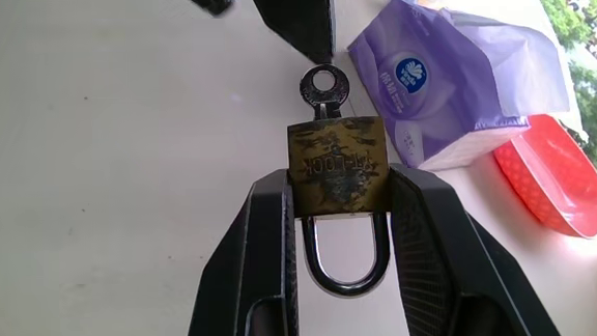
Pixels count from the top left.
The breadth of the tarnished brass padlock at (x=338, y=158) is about 2.2 centimeters.
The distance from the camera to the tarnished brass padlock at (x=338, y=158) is 9.7 centimeters.
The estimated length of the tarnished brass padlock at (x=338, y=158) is 6.4 centimeters.
